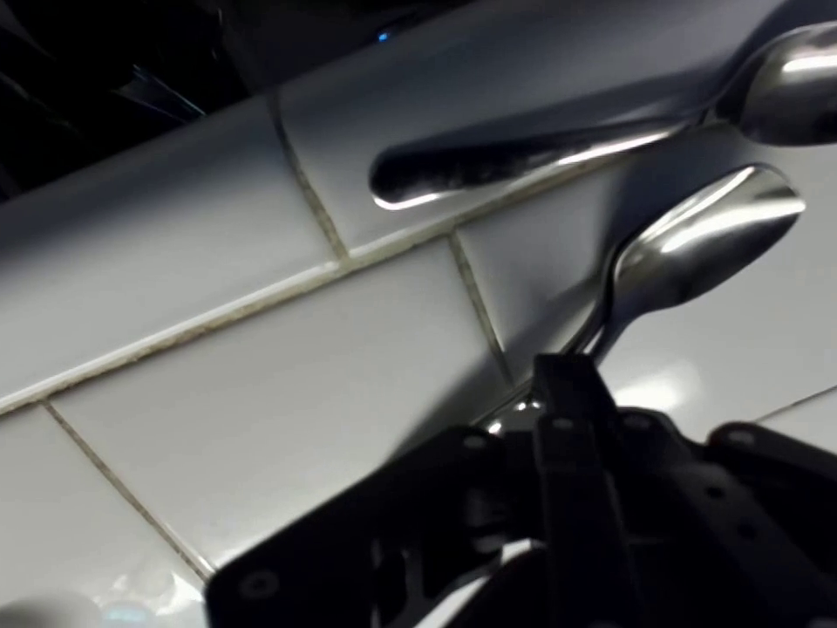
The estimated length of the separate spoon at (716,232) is 0.064m.
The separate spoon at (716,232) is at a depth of 0.166m.
